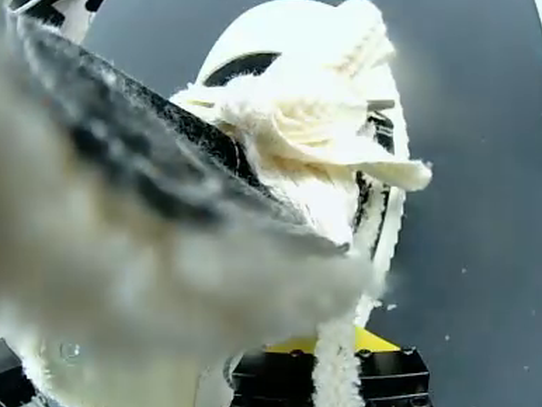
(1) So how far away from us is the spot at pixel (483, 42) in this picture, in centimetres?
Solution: It's 12.6 cm away.
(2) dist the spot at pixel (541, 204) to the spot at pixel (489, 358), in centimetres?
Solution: Just about 9.2 cm.
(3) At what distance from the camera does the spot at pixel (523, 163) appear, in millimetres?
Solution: Looks like 117 mm.
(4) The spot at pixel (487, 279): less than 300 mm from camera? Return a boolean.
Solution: True
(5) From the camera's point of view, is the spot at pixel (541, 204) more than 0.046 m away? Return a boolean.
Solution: True
